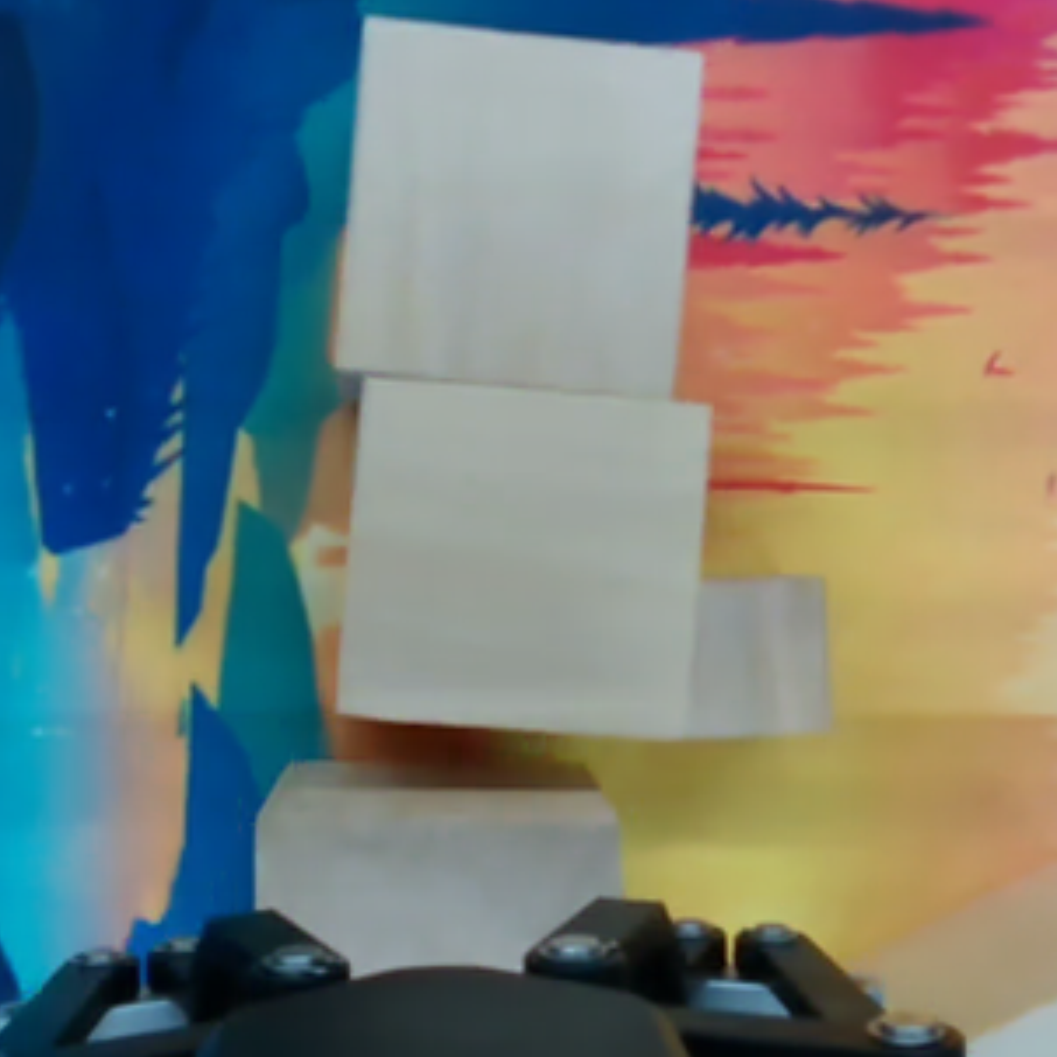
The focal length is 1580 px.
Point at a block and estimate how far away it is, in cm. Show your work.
Position in the image: (523, 176)
Edges: (503, 382), (534, 36)
Size in the image = sqrt((534 - 503)^2 + (382 - 36)^2) = 347 px
Actual size ≈ 6.0 cm
Distance from the camera = focal length * actual size / size in the image = 1580 * 6.0 / 347 = 27.3 cm
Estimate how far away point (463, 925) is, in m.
0.24
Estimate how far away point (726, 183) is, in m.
0.33
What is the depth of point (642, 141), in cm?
27.5
